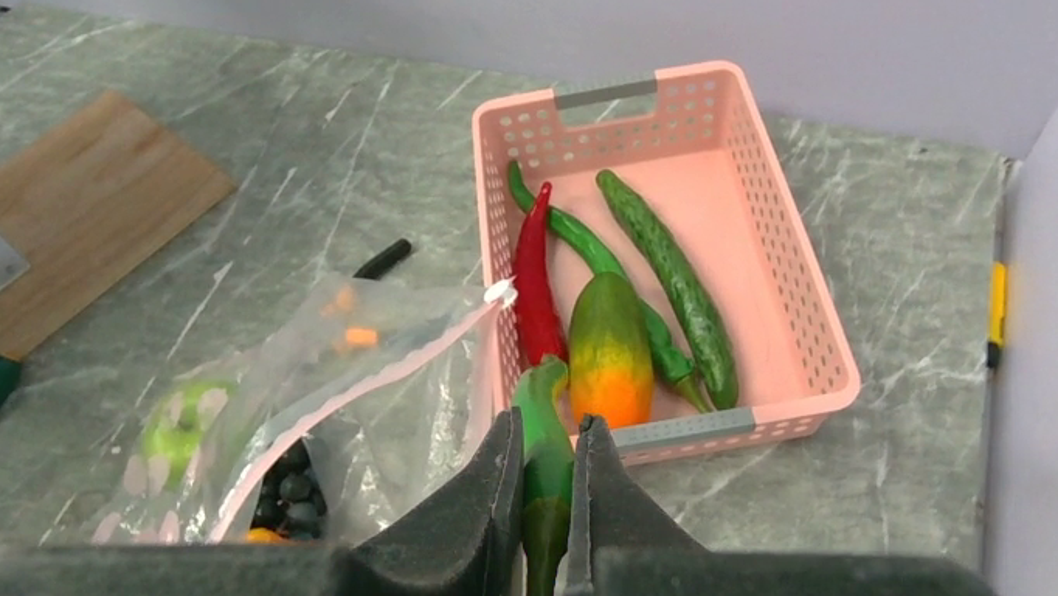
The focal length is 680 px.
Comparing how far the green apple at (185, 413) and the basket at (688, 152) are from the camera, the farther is the basket.
